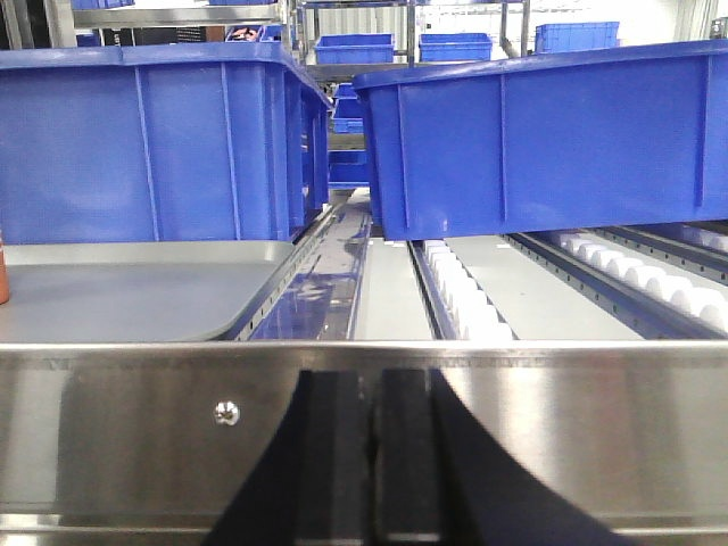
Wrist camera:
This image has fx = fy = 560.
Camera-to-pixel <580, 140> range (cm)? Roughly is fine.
58

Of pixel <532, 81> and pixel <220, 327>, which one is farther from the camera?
pixel <532, 81>

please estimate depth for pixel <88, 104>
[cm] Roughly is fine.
45

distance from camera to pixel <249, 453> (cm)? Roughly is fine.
20

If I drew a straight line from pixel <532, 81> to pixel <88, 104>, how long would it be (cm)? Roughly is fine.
41

